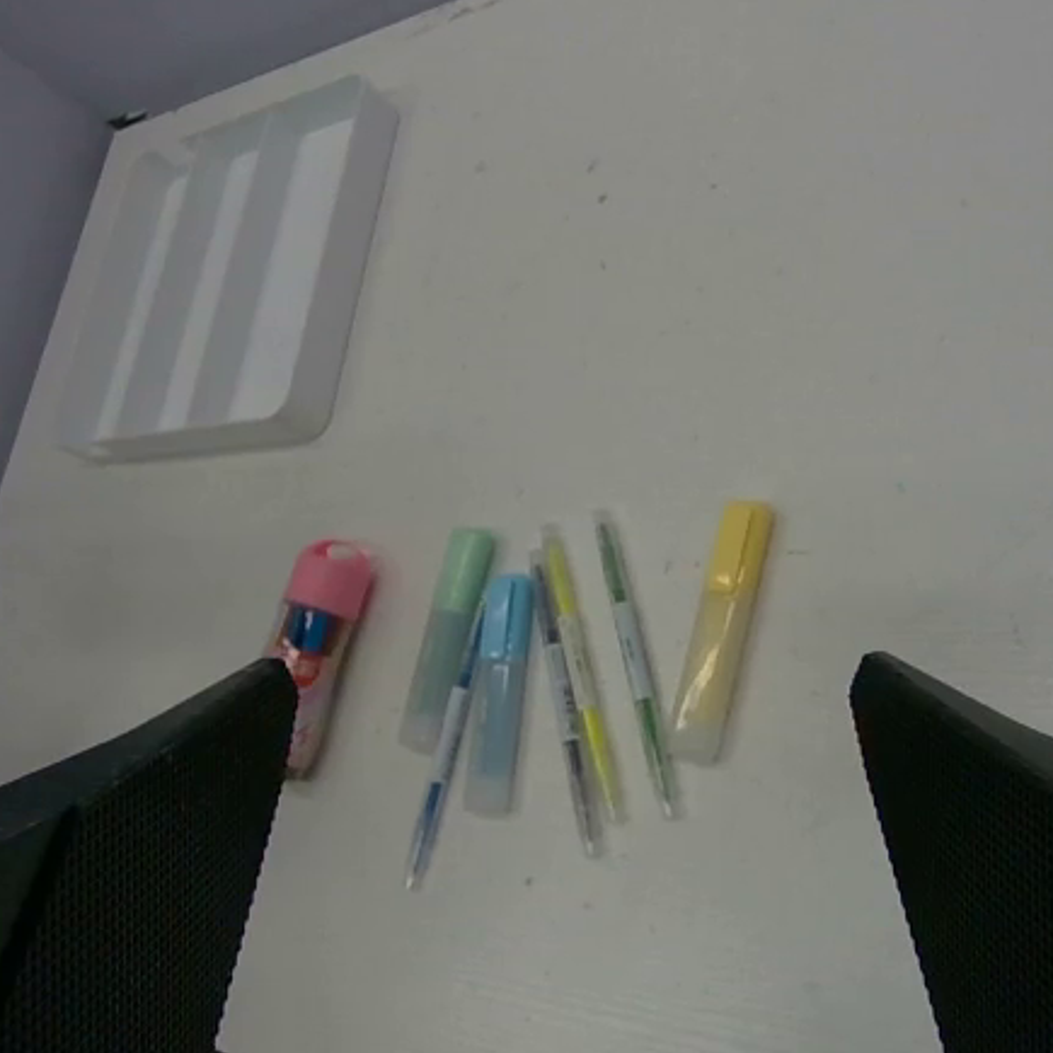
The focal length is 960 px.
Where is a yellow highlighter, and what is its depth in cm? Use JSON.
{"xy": [734, 574], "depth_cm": 42.6}
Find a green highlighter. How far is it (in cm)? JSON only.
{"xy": [470, 550], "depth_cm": 50.8}
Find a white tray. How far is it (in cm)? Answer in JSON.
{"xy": [216, 308], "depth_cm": 71.1}
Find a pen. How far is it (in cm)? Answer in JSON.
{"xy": [630, 640], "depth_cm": 44.9}
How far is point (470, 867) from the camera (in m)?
0.460
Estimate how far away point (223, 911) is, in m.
0.118
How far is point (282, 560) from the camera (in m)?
0.594
